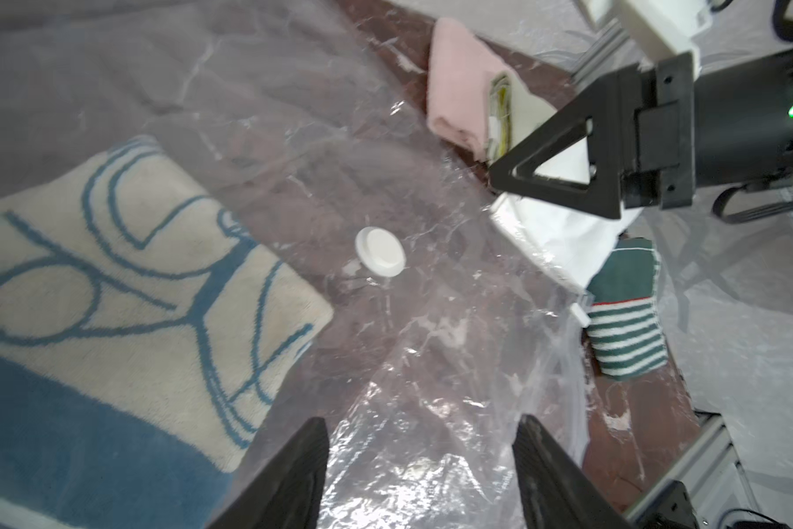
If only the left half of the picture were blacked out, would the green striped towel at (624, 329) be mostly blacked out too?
No.
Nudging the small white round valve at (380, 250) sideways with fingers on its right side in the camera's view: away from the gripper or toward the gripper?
Away from the gripper.
